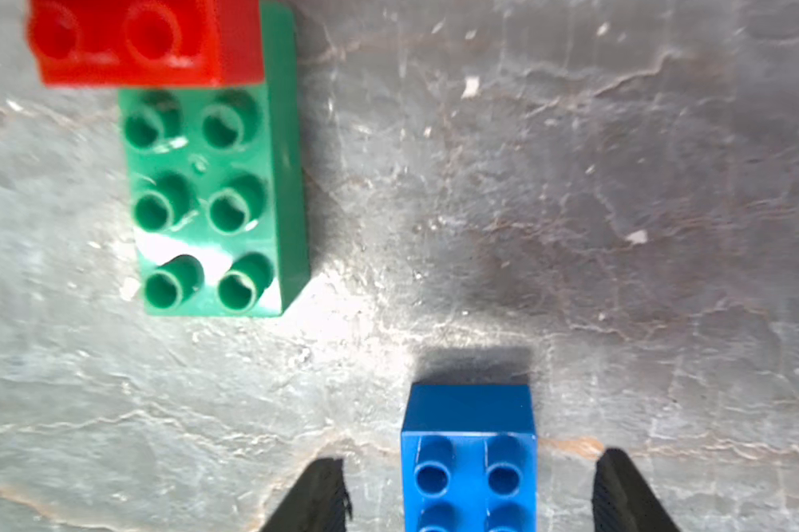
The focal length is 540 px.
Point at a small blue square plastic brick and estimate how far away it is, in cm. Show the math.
Position in the image: (468, 428)
Endpoints: (402, 473), (536, 473)
Span in the image = 536 - 402 = 134 px
Physical span: about 3.1 cm
Distance = focal length * physical span / span in the image = 540 * 3.1 / 134 = 12.5 cm
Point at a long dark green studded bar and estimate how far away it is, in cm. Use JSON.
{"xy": [212, 143], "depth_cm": 10.8}
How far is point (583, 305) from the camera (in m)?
0.136
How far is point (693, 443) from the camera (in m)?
0.143
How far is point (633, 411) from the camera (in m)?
0.142
